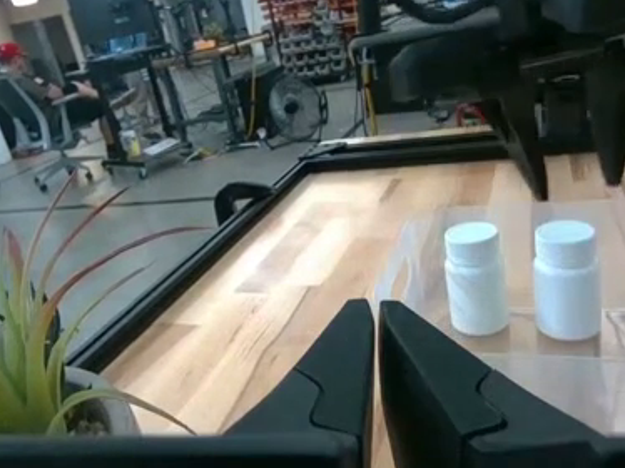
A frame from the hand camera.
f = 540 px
**What's the along-axis gap between the gripper tips and the plant at [4, 400]?**
2.2 centimetres.

**What's the along-axis gap between the gripper tips and the bottle at [567, 289]?**
20.4 centimetres.

**What left/right and up/down correction puts the plant at [4, 400] dead ahead of the jaws?**
9.6 centimetres to the left and 3.6 centimetres down.

**Align with the bottle at [567, 289]: left or right?**
Right.

